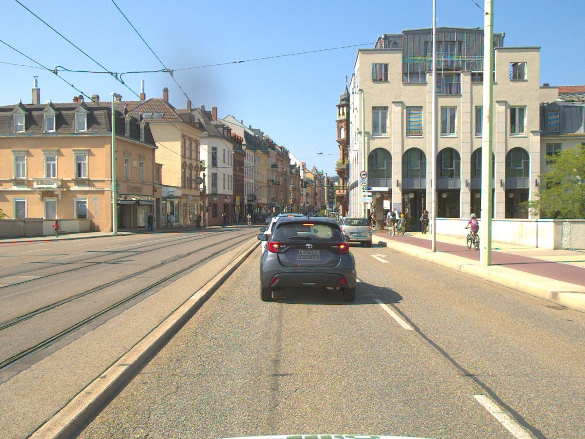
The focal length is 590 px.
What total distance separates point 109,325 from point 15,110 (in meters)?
51.7

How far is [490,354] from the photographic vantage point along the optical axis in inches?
259

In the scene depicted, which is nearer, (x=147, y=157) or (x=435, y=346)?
(x=435, y=346)

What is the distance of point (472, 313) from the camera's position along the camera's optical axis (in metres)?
9.41

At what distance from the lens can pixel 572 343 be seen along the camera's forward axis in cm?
723

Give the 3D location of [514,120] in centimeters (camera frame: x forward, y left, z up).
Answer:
(4875, -1847, 780)

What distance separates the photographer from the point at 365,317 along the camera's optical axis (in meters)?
8.96

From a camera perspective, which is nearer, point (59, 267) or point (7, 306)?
point (7, 306)

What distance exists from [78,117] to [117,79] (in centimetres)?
3814

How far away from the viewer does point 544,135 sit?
4917 centimetres

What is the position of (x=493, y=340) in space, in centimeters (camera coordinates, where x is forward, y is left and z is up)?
(733, -250, -144)

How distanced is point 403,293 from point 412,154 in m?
39.1

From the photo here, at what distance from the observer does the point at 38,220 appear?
42245 mm

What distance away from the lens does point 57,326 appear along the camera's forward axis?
7816 millimetres

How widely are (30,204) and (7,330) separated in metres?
48.9

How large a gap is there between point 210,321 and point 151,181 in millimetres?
55032

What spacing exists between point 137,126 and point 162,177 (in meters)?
13.6

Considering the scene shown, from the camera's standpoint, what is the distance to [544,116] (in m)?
49.7

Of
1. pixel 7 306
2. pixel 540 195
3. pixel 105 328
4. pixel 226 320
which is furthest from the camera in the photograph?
pixel 540 195

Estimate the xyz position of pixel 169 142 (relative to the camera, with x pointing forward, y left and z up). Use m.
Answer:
(71.05, 14.80, 8.76)

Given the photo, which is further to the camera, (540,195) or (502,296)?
(540,195)

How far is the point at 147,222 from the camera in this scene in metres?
55.9

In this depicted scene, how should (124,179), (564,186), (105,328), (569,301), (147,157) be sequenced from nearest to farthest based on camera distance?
(105,328), (569,301), (564,186), (124,179), (147,157)
